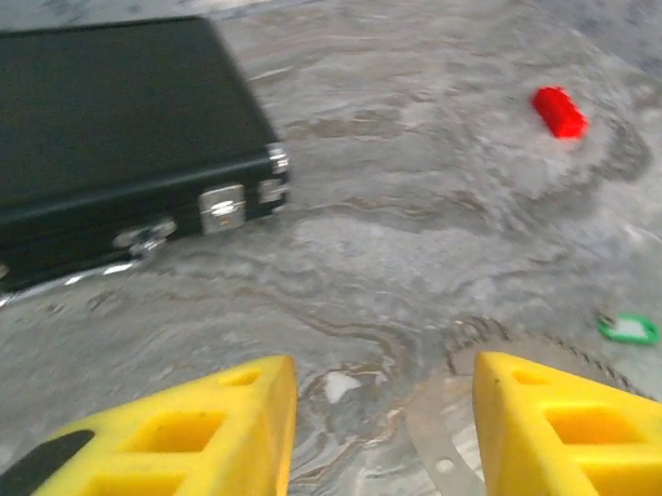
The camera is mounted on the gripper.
Question: Quick one: lateral offset from the jaws to the green-tagged key (inches)? Just the number. Count right as positive.
Answer: 7.3

Question: What's the z-distance of the green-tagged key from the camera (inches)? Just the number.
Answer: 14.5

Question: Determine if the end effector, advanced 5.4 inches along its pointing direction, would still be short of the black case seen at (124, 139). Write 1 for yes and 0 for no.
Answer: 1

Question: Where does the black case sit, left or right, with respect to the gripper?
Answer: left

